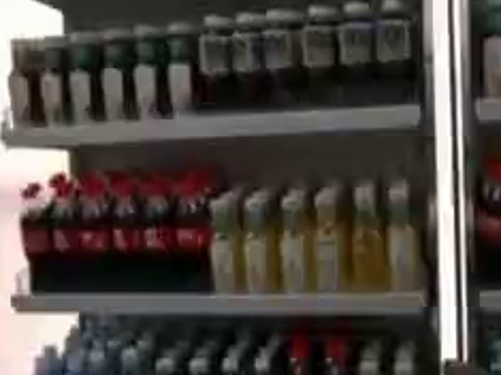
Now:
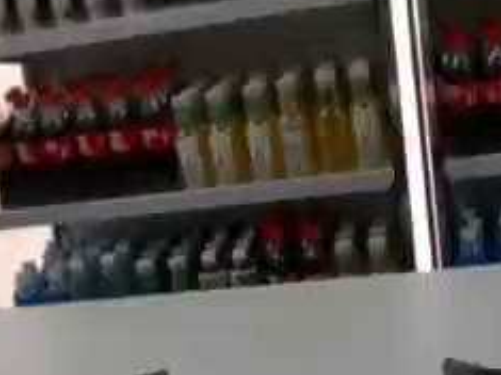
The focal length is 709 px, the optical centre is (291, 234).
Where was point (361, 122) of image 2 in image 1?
[397, 244]
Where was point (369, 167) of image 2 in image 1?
[402, 290]
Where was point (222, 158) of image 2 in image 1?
[255, 266]
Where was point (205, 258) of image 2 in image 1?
[227, 365]
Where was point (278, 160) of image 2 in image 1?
[310, 274]
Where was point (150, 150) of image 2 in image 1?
[183, 250]
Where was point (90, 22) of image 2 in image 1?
[140, 121]
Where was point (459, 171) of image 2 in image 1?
[493, 303]
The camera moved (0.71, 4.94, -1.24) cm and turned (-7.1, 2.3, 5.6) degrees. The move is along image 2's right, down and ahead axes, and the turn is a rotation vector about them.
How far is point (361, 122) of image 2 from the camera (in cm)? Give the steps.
Match in image 1: (397, 244)
Lens distortion: small
Without the rotation = (397, 244) rotated by (7.1, -2.3, -5.6) degrees = (365, 147)
Shift in y = 147 - 122 = 25 px
Pixels from centre = 147 - 234 = -87 px
Depth = (focal length * move down - pixels from centre * move ahead) / shift = (709 * 4.94 - (-87) * (-1.24)) / 25 = (3502.46 - 107.88) / 25 = 3394.58 / 25 = 135.8 cm
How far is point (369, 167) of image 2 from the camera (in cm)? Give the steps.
Match in image 1: (402, 290)
Lens distortion: small
Without the rotation = (402, 290) rotated by (7.1, -2.3, -5.6) degrees = (374, 192)
Shift in y = 192 - 167 = 25 px
Pixels from centre = 192 - 234 = -42 px
Depth = (focal length * move down - pixels from centre * move ahead) / shift = (709 * 4.94 - (-42) * (-1.24)) / 25 = (3502.46 - 52.08) / 25 = 3450.38 / 25 = 138.0 cm
